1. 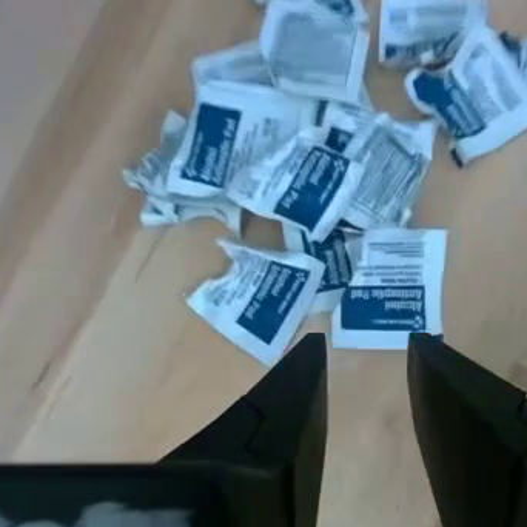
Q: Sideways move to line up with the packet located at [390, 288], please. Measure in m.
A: Right: 0.016 m.
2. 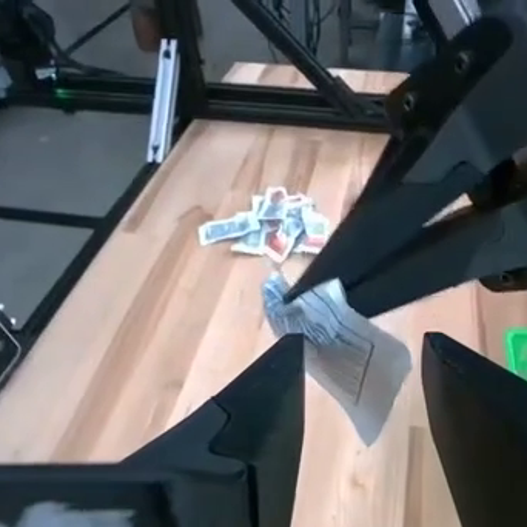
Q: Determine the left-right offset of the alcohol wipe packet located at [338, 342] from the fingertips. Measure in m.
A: Left: 0.008 m.
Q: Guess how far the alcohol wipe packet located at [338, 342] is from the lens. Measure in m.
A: 0.109 m.
